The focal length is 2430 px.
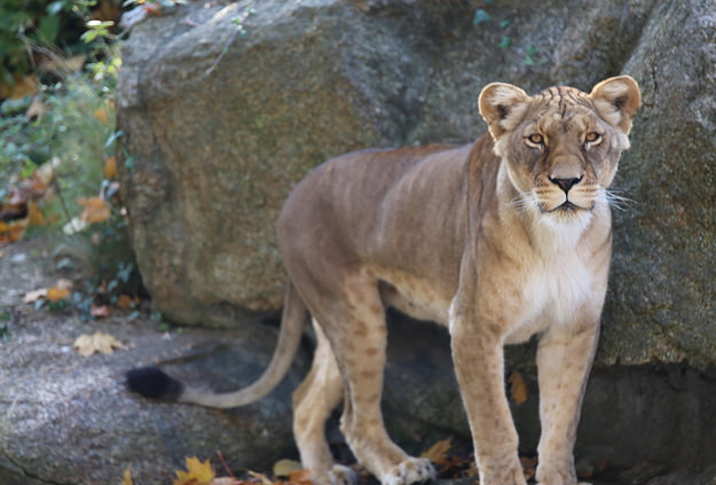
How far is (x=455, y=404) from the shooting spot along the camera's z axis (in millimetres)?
12021

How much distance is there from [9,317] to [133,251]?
107cm

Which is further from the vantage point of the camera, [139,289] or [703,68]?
[139,289]

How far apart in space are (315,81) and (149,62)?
4.60ft

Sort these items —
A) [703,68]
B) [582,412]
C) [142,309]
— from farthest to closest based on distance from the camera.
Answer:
1. [142,309]
2. [582,412]
3. [703,68]

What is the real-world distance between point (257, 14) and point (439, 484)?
3.12 meters

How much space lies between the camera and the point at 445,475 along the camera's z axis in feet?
37.9

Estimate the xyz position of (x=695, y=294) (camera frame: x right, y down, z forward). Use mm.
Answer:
(1335, 204, 9600)

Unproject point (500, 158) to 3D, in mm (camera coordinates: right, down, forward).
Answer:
(562, -331, 9631)

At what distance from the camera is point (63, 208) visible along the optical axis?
14411mm

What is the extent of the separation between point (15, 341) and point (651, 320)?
422 centimetres

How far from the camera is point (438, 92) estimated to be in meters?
12.2

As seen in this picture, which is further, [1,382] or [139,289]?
[139,289]

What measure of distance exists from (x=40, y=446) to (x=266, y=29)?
256cm

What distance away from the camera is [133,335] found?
13.2m

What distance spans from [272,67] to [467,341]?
3.20m

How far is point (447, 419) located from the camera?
39.6 ft

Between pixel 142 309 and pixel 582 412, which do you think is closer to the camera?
pixel 582 412

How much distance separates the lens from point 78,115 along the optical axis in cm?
1497

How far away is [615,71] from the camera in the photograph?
36.9ft

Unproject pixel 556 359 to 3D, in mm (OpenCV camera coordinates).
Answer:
(786, 464, 9643)

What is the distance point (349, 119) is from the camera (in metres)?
12.1

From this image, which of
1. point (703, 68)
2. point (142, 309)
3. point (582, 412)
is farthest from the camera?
point (142, 309)
